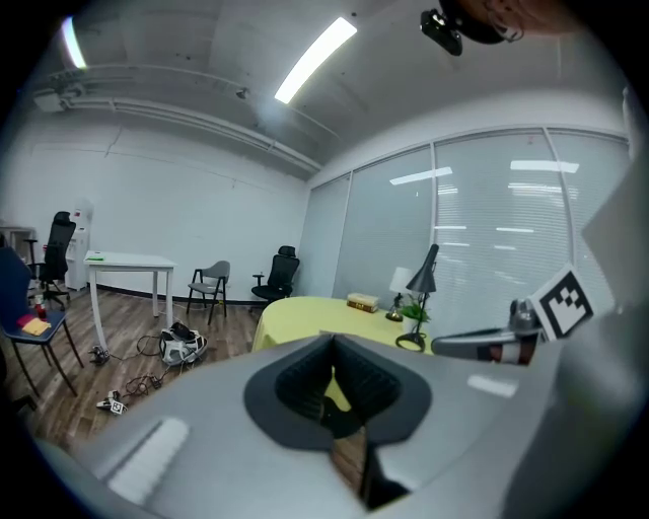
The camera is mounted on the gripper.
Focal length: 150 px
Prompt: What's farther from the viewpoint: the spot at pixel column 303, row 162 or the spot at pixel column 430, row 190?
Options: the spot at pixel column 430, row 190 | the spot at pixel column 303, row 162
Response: the spot at pixel column 303, row 162

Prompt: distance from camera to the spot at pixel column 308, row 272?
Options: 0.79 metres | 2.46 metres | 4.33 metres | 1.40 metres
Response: 2.46 metres

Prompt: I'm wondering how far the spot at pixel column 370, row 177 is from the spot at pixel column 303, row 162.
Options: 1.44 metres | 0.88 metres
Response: 1.44 metres

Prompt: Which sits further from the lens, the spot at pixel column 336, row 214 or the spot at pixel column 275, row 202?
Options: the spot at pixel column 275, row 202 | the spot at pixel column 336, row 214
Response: the spot at pixel column 275, row 202

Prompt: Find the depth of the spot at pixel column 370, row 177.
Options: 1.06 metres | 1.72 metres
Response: 1.72 metres

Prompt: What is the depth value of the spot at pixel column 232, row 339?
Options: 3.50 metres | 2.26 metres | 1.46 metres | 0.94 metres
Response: 1.46 metres

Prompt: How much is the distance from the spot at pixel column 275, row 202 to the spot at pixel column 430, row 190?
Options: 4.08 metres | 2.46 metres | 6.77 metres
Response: 2.46 metres

